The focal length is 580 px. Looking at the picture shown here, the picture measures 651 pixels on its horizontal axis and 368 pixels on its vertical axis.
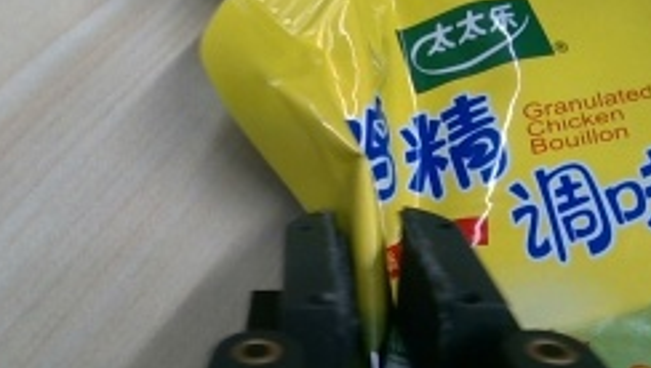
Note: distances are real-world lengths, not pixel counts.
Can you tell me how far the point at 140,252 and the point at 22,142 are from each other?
0.032 metres

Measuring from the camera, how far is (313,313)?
71 mm

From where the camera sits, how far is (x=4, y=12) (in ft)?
0.410

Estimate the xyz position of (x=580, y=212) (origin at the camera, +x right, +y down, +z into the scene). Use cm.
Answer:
(4.3, 0.5, 9.7)

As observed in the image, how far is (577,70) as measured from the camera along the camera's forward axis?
0.113m

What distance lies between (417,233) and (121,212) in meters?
0.059

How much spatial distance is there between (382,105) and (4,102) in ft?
0.247

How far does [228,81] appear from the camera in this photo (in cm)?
9.7

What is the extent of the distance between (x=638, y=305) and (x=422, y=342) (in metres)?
0.040

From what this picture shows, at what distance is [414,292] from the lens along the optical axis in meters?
0.080

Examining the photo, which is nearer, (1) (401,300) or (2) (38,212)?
(1) (401,300)

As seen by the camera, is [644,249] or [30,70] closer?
[644,249]

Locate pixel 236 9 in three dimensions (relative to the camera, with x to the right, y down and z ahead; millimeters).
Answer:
(-15, -28, 95)

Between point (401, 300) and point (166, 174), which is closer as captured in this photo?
point (401, 300)

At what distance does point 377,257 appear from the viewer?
3.42 inches

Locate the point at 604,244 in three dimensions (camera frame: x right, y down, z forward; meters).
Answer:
(0.046, 0.010, 0.095)

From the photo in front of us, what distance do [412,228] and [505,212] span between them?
0.020 m

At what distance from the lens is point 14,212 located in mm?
106

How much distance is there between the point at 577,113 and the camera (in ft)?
0.347

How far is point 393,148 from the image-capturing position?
103mm

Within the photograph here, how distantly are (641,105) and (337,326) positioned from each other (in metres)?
0.074
